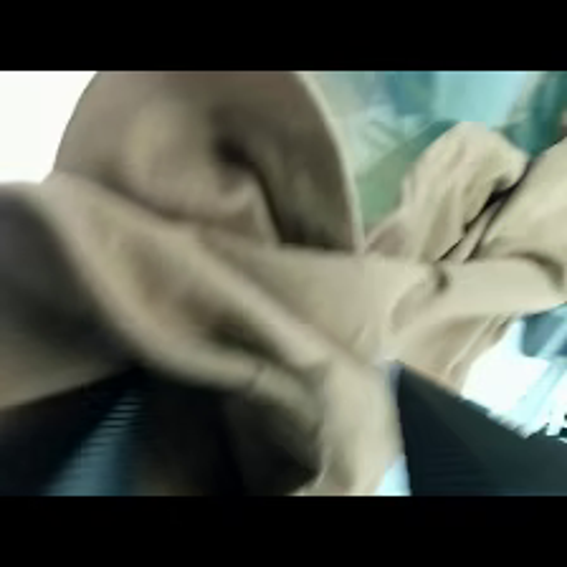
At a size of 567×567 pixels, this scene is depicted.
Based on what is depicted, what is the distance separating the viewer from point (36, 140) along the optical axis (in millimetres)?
160

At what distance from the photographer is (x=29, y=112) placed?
15.7cm

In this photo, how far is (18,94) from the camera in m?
0.154

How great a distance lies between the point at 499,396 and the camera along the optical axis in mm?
620

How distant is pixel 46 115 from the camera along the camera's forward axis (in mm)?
160

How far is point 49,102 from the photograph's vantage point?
0.524 feet

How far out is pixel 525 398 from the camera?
2.312ft
